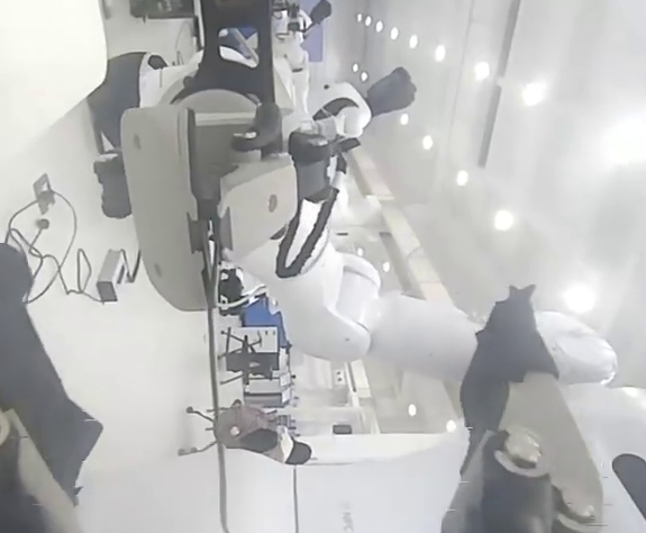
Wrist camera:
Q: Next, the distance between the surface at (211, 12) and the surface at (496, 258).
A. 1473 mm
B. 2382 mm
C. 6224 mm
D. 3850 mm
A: C
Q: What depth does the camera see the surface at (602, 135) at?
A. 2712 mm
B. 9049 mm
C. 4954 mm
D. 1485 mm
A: C
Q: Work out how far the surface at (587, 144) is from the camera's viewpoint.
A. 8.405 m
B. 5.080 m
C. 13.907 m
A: B
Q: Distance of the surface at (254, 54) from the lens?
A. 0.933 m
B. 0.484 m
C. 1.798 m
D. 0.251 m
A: D
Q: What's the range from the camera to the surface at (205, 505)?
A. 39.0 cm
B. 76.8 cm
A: A
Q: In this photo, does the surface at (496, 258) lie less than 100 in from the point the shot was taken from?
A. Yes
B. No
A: B
